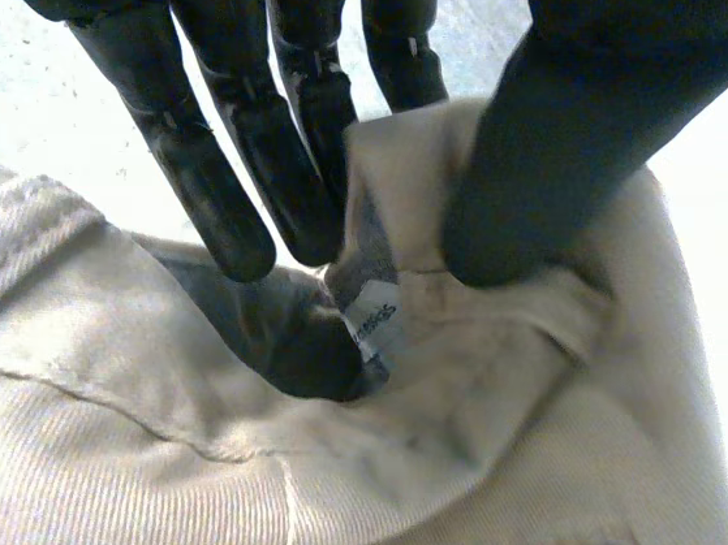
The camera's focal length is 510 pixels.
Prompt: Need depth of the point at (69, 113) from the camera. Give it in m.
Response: 0.651 metres, roughly.

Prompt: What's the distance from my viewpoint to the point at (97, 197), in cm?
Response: 64.5 centimetres from the camera.

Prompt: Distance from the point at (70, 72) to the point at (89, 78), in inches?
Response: Roughly 0.8 inches.

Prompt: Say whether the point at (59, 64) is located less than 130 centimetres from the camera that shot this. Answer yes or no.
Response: Yes.

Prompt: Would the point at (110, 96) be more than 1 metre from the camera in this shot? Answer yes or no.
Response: No.

